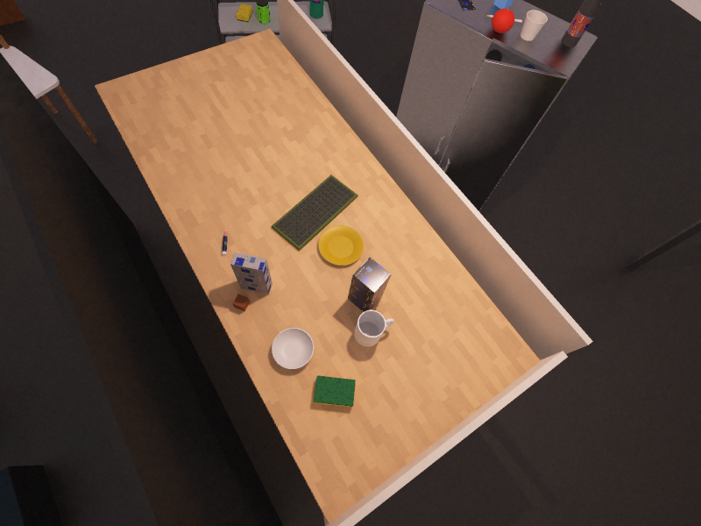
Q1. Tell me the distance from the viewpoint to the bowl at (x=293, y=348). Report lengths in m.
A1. Approximately 1.19 m

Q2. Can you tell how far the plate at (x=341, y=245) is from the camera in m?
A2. Approximately 1.35 m

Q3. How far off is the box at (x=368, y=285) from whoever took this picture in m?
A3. Approximately 1.10 m

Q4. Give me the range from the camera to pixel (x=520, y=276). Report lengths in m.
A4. Approximately 1.21 m

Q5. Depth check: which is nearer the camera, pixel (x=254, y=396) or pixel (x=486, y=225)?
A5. Pixel (x=486, y=225)

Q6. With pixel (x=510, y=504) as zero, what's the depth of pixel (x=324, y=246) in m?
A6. Approximately -0.51 m

